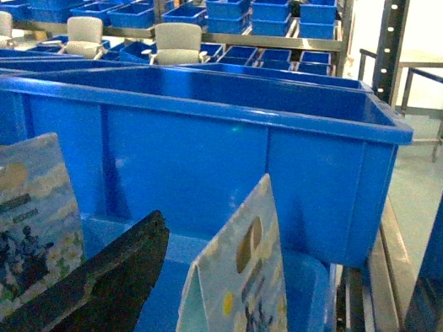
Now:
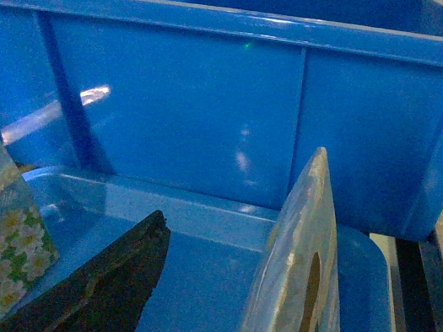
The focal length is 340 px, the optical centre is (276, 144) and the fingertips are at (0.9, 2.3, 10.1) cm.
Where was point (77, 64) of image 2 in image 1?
[116, 138]
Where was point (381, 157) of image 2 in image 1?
[324, 201]
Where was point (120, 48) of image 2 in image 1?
[147, 128]
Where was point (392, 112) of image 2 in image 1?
[327, 168]
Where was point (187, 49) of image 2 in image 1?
[192, 128]
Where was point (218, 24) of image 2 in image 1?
[214, 112]
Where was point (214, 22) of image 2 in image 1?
[212, 111]
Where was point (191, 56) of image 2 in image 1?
[195, 133]
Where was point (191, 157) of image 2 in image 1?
[192, 205]
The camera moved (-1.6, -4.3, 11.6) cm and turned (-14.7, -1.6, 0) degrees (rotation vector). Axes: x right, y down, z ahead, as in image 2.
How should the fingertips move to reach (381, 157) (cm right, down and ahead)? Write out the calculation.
In image 1: (324, 201)
Lens distortion: small
With the camera's turn undone = (324, 201) rotated by (14.7, 1.6, 0) degrees = (333, 113)
Parallax in x = 333 - 381 = -48 px
Pixels from centre = 333 - 276 = 57 px
Depth = (focal length × move right - pixels from centre × move ahead) / parallax = (340 × (-1.6) - 57 × 11.6) / (-48) = (-544 - 661.2) / (-48) = -1205.2 / (-48) = 25.1 cm
Right of the camera = (x - centre x) × depth / focal length = (381 - 276) × 25.1 / 340 = 7.8 cm
Down from the camera = (y - centre y) × depth / focal length = (157 - 144) × 25.1 / 340 = 1.0 cm
From the fingertips = (right, down, depth) - fingertips = (7.8, 1.0, 25.1) - (0.9, 2.3, 10.1) = (6.9, -1.3, 15.0) cm
Is that point where the fingertips would close? no
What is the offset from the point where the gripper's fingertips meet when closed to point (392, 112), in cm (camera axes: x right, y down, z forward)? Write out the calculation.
In image 1: (327, 168)
Lens distortion: small
With the camera's turn undone = (327, 168) rotated by (14.7, 1.6, 0) degrees = (338, 80)
Parallax in x = 338 - 392 = -54 px
Pixels from centre = 338 - 276 = 62 px
Depth = (focal length × move right - pixels from centre × move ahead) / parallax = (340 × (-1.6) - 62 × 11.6) / (-54) = (-544 - 719.2) / (-54) = -1263.2 / (-54) = 23.4 cm
Right of the camera = (x - centre x) × depth / focal length = (392 - 276) × 23.4 / 340 = 8.0 cm
Down from the camera = (y - centre y) × depth / focal length = (112 - 144) × 23.4 / 340 = -2.2 cm
From the fingertips = (right, down, depth) - fingertips = (8.0, -2.2, 23.4) - (0.9, 2.3, 10.1) = (7.1, -4.5, 13.3) cm
Is that point where the fingertips would close? no
